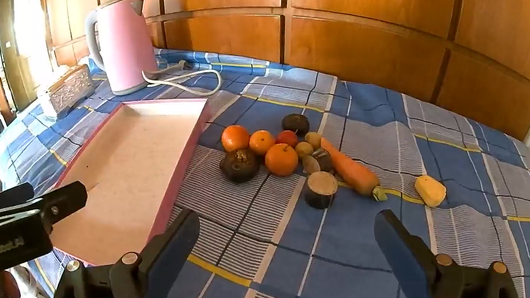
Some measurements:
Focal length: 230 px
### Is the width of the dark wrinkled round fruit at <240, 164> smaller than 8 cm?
Yep.

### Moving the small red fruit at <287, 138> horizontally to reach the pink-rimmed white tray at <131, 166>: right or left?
Left.

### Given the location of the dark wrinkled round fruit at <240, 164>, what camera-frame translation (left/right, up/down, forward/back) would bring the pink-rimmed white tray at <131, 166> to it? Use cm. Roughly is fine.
Right 16 cm, then up 1 cm, then forward 1 cm.

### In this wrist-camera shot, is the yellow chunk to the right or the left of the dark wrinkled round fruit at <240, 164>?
Right.

